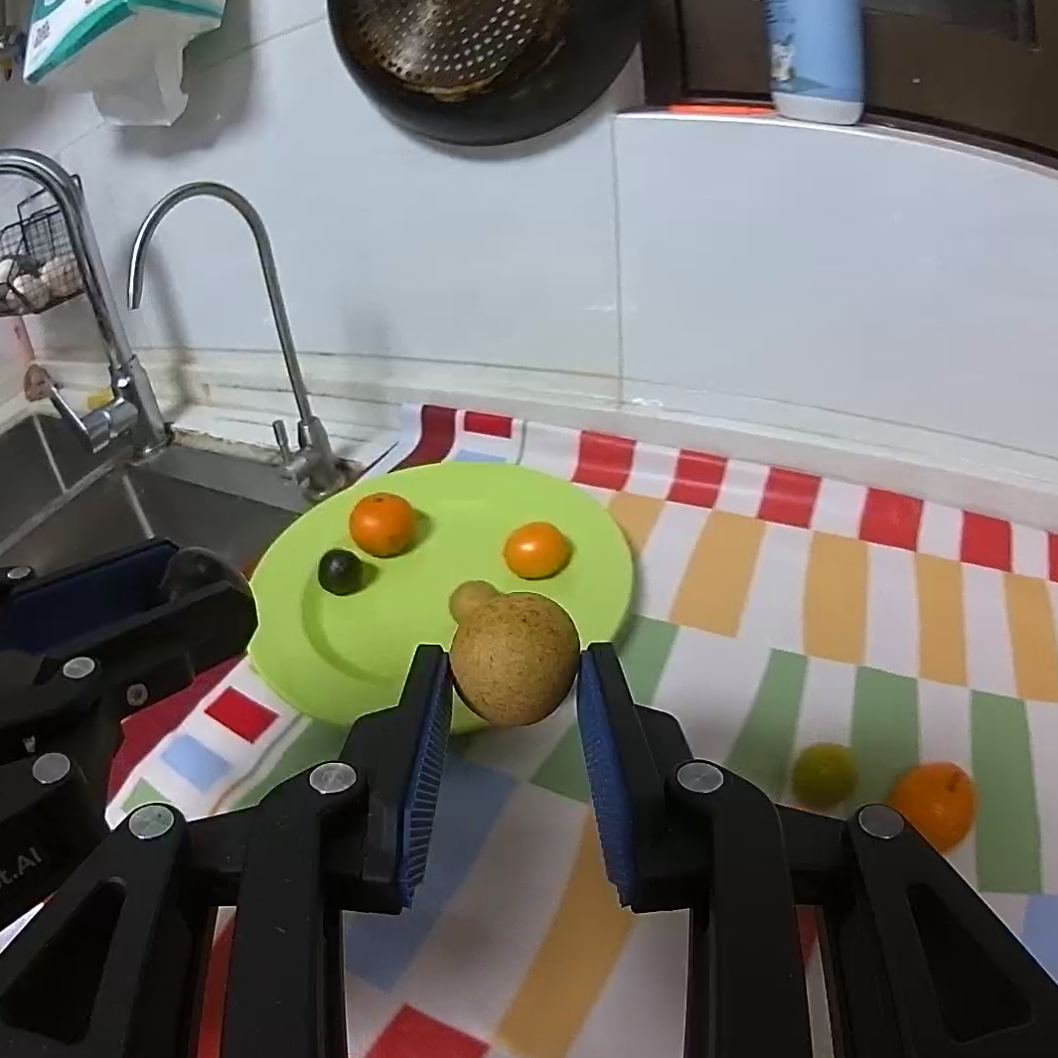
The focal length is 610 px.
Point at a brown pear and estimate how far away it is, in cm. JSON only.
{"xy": [513, 657], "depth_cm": 11.4}
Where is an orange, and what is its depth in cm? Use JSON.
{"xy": [935, 801], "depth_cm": 17.7}
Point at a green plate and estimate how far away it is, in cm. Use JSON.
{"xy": [585, 530], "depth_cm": 36.3}
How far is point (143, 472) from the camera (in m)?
0.563
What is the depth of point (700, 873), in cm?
6.4
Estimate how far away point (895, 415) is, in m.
0.351
